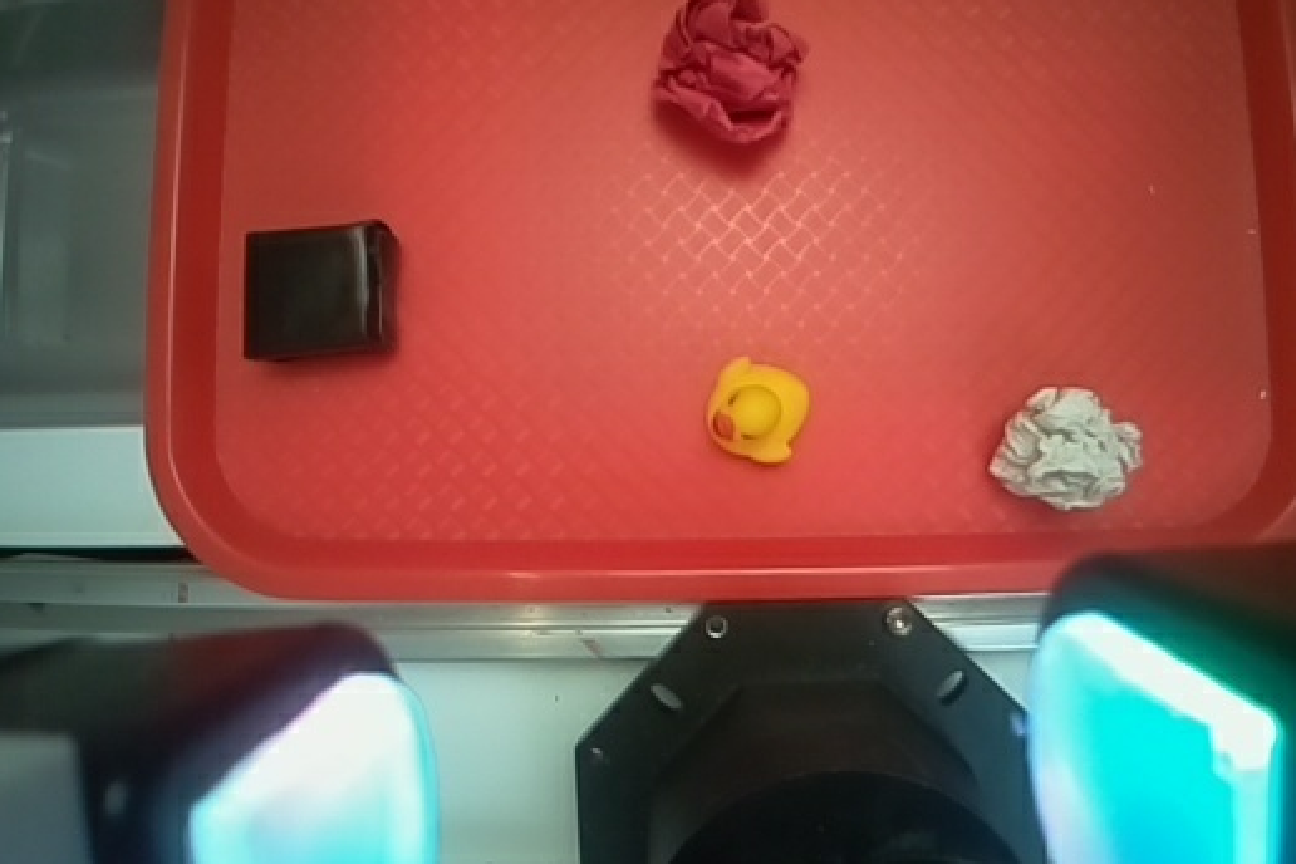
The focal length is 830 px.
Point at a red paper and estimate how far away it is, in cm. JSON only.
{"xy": [727, 66], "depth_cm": 27.9}
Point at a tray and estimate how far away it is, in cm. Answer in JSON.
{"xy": [480, 521], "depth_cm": 28.6}
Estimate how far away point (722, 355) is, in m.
0.291
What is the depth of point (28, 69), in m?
0.304
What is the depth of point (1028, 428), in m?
0.281
